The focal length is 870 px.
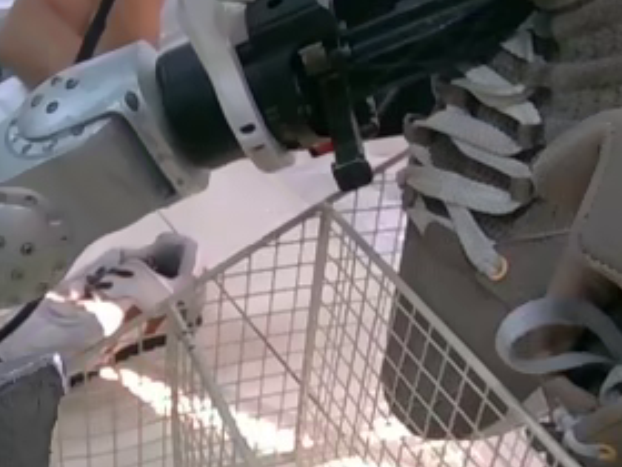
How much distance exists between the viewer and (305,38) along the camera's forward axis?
0.293 m

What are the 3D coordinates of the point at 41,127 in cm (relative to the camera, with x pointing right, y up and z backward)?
(-9.5, 3.6, -31.0)

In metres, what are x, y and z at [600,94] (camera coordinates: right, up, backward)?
(0.089, 0.042, -0.277)

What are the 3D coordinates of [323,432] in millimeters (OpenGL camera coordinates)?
(6, -113, -483)

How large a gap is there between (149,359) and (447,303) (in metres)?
0.308

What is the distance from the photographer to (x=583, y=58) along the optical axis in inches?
10.93

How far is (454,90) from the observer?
0.308m

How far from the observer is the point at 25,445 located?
90mm

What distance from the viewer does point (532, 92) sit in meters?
0.293

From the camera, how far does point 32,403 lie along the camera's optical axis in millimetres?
93

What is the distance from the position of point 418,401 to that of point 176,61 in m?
0.158

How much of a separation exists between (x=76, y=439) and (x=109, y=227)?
0.749ft

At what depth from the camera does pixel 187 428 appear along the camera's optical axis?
0.450 meters

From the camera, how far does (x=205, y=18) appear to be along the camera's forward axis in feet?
0.932

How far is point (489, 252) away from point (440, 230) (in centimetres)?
2.5

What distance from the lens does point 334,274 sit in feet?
1.353

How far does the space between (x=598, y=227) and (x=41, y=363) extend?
130 mm
